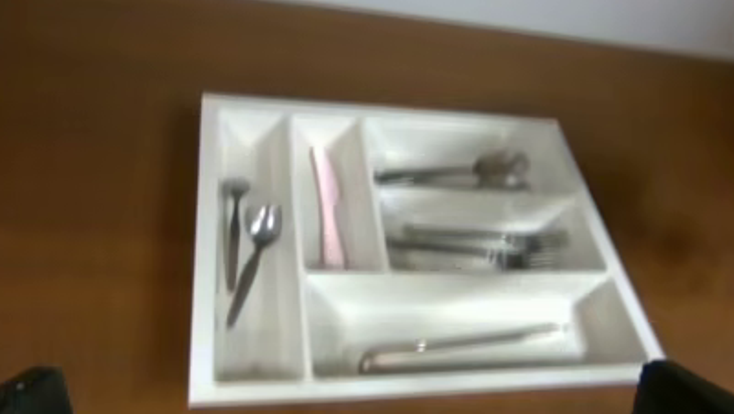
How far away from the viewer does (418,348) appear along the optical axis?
563 millimetres

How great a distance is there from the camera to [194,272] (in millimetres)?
510

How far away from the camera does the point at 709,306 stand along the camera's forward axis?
69.4 centimetres

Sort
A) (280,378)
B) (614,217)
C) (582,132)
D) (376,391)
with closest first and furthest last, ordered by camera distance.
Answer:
(376,391), (280,378), (614,217), (582,132)

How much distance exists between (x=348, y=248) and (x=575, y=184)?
27.9 centimetres

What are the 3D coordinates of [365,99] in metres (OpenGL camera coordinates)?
(-0.003, 0.139, -0.765)

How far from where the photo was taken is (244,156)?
25.97 inches

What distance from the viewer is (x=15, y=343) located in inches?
19.14

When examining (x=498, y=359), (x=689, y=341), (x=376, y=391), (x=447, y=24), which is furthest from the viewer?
(x=447, y=24)

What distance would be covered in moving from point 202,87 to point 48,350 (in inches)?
13.75

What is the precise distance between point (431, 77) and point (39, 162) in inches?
19.59

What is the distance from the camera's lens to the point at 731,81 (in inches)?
39.96

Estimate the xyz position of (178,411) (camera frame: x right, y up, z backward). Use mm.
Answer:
(-154, -166, -487)

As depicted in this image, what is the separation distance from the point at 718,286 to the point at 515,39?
1.502 ft

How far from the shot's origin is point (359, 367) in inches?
21.28

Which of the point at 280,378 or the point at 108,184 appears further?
the point at 108,184

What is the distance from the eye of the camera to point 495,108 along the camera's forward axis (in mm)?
813

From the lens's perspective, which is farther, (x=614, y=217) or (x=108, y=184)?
(x=614, y=217)

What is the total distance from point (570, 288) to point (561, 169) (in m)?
0.160

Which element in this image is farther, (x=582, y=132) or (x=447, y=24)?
(x=447, y=24)

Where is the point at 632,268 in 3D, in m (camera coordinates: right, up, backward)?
(0.310, -0.071, -0.700)

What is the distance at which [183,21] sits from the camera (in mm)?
773

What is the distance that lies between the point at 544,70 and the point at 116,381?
2.365 ft
